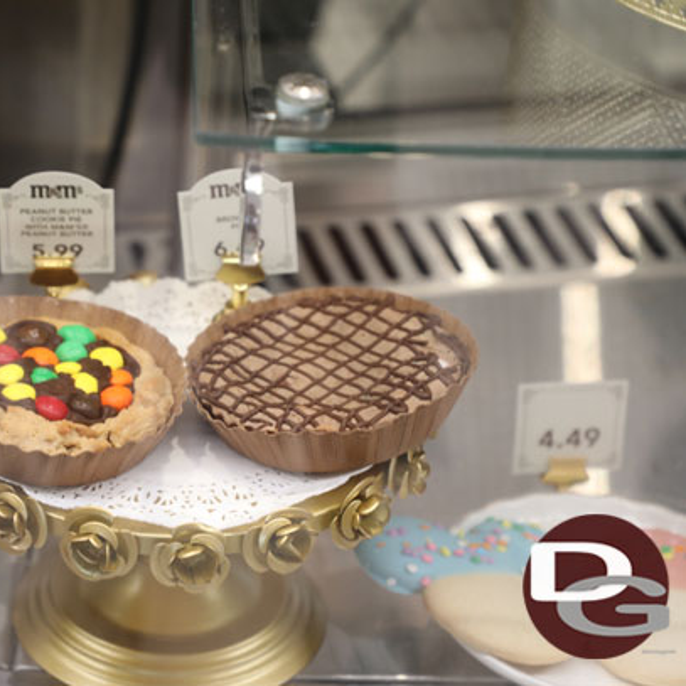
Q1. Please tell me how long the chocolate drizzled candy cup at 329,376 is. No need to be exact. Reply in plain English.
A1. In the real world, the longest dimension of the chocolate drizzled candy cup at 329,376 is about 10cm.

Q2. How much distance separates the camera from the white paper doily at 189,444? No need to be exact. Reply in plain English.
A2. The depth of the white paper doily at 189,444 is 73cm.

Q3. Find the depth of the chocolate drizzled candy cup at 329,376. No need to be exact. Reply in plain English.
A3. Seen from the camera, the chocolate drizzled candy cup at 329,376 lies at a depth of 73cm.

